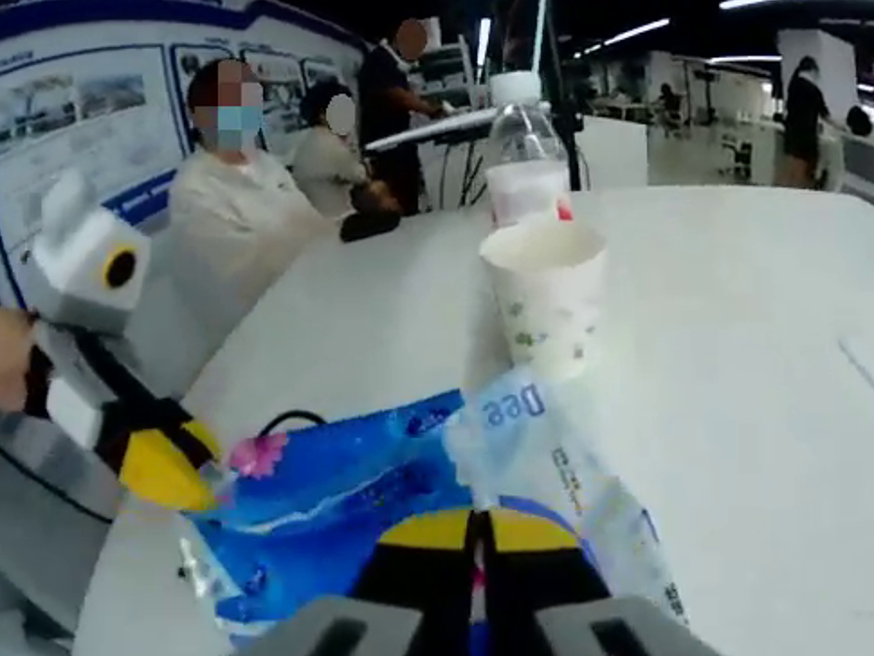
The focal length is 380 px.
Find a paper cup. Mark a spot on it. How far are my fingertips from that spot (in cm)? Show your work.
Where the fingertips would meet: at (507, 497), depth ≈ 12.8 cm
Paper cup: at (541, 318), depth ≈ 19.7 cm
Ahead = object depth - fingertip depth = 19.7 - 12.8 = 6.9 cm
Right of the fingertips ≈ 2.3 cm
Down from the fingertips ≈ -6.9 cm
Straight-line distance = sqrt(ahead^2 + right^2 + down^2) = sqrt(6.9^2 + 2.3^2 + (-6.9)^2) = 10.0 cm
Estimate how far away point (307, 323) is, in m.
0.354
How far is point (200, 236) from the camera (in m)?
0.594
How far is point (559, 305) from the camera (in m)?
0.191
